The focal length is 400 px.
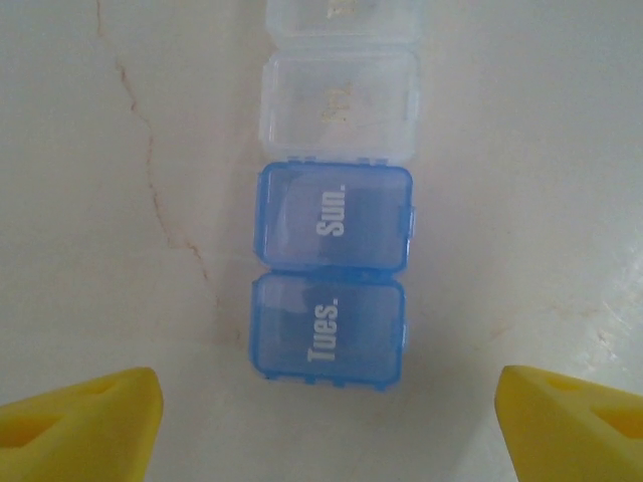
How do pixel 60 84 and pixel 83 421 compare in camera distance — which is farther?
pixel 60 84

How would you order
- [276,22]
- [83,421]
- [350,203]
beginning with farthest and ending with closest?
[276,22] → [350,203] → [83,421]

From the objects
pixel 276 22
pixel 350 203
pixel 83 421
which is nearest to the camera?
pixel 83 421

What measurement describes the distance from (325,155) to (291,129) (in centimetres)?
1.3

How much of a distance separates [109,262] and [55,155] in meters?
0.04

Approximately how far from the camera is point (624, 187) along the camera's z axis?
110mm

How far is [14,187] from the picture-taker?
0.14 m

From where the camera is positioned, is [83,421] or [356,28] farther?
[356,28]

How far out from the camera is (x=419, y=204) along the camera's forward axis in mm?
118

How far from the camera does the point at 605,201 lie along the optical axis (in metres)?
0.11

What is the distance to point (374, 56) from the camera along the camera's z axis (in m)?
0.12

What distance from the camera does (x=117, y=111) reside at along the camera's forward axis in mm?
130

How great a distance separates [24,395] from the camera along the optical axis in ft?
0.45

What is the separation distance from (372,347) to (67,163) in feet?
0.38

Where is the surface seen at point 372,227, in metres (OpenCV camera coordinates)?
(0.013, -0.003, 0.101)

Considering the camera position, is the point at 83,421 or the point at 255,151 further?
the point at 255,151

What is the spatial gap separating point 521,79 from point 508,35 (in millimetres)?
13

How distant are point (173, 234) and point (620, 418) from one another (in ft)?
0.40

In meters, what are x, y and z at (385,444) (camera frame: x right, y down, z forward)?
(0.019, 0.063, 0.120)

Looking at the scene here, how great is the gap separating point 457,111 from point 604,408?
8.3cm

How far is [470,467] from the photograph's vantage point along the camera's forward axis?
0.12 m

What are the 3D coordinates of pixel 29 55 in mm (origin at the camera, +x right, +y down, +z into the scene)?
(-100, -63, 134)

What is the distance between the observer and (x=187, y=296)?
0.13m
